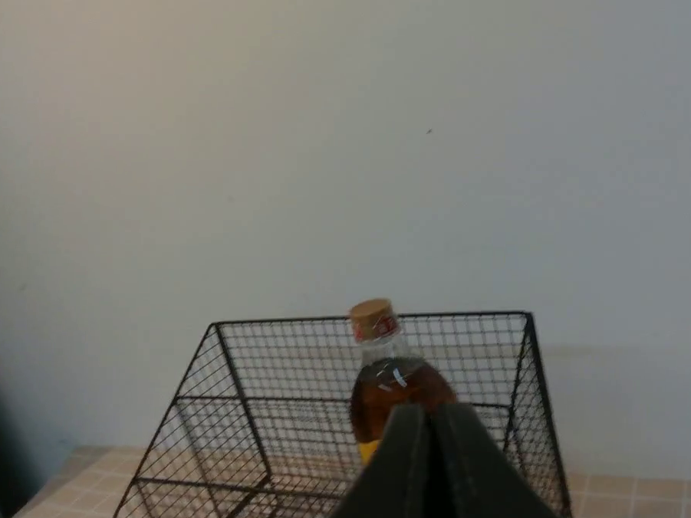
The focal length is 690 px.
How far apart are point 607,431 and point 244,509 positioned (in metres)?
0.403

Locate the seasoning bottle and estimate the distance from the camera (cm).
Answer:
(383,371), 47.6 cm

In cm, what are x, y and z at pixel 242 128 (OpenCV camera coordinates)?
(-10.7, -13.7, 74.3)

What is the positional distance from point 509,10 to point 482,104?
83mm

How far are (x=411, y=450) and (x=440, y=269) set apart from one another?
0.620 metres

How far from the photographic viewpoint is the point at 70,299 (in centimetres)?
96.2

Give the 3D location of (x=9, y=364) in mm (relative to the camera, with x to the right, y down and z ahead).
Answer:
(-510, 161, 1100)

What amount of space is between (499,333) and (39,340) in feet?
2.241

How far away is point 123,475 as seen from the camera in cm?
92.7

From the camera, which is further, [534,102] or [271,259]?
[271,259]

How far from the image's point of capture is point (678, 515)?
63.5 cm

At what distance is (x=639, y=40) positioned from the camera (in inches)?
21.67

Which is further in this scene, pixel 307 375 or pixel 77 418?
pixel 77 418

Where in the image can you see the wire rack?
[272,417]

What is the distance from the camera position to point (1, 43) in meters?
0.828

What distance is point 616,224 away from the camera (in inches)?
24.32

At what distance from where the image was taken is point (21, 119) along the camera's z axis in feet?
2.829

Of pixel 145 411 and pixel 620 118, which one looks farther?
pixel 145 411

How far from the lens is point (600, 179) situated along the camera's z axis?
608 mm
